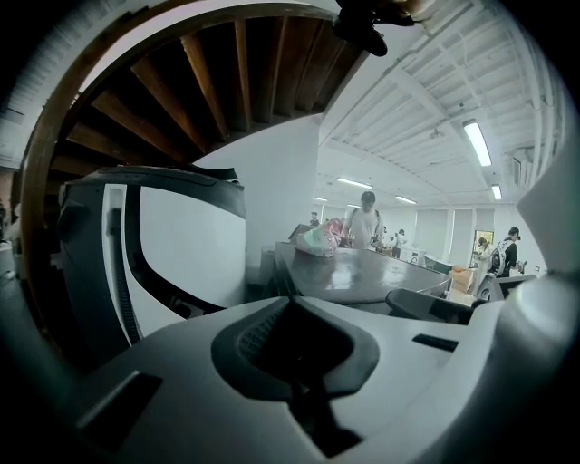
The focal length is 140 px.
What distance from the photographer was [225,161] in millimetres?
1446

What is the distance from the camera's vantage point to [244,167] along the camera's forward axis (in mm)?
1511

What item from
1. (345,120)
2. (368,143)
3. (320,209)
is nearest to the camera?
(345,120)

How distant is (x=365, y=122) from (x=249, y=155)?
1.96 m

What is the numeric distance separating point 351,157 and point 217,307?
3.50 metres

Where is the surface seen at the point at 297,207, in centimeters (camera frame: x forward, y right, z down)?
(176.2, 13.5, -29.5)

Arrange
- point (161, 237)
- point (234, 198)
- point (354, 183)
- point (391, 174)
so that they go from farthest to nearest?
point (354, 183)
point (391, 174)
point (234, 198)
point (161, 237)

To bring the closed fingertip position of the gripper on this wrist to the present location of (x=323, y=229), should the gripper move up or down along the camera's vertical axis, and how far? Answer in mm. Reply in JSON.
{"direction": "up", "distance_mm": 53}

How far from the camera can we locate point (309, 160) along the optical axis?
1.72 m

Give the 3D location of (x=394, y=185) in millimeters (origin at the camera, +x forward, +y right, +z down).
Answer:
(3897, 3706, -1533)

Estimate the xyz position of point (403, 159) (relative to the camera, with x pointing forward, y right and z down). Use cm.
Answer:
(247.5, 278.8, -169.4)

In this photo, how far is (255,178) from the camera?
1567mm

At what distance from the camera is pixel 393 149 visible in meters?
2.23

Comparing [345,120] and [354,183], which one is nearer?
[345,120]

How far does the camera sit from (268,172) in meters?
1.60

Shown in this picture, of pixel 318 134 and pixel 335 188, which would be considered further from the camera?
pixel 335 188

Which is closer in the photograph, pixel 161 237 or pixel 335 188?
pixel 161 237

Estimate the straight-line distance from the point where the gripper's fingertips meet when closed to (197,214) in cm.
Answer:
29.4

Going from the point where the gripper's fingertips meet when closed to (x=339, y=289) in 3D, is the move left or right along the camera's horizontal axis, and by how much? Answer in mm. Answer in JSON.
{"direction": "right", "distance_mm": 98}

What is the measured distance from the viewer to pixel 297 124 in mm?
1580

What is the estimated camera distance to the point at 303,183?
173.7 cm

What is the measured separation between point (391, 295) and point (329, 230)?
440 millimetres

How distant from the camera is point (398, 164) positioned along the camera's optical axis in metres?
2.81

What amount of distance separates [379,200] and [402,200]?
104.2 cm

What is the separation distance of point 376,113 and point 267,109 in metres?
1.62

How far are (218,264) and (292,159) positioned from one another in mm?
1665

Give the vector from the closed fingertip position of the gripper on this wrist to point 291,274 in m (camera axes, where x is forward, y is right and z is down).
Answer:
(0.206, 0.002, 0.053)
